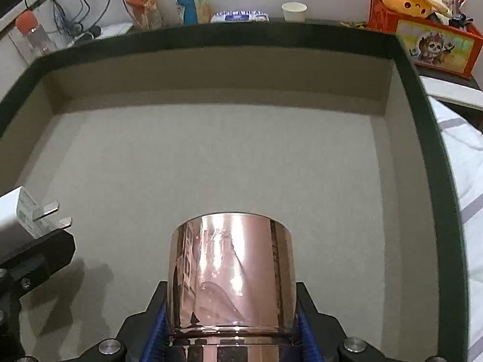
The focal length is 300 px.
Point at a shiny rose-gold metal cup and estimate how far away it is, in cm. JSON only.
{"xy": [231, 299], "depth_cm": 8.6}
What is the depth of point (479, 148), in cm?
15.4
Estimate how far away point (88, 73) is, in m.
0.202
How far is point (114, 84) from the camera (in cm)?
20.9
